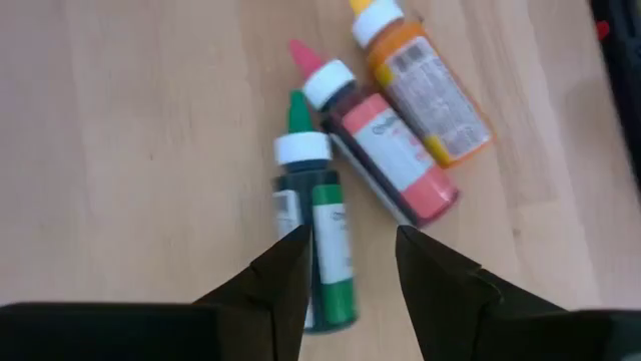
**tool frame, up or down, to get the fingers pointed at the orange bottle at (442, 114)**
Shift up.

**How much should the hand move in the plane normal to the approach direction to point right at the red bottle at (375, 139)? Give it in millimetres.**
It's 16 millimetres to the right and 21 millimetres up in the gripper's frame.

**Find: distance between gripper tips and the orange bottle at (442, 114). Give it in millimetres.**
About 97 millimetres straight-line.

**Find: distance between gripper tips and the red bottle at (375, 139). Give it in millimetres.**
About 69 millimetres straight-line.

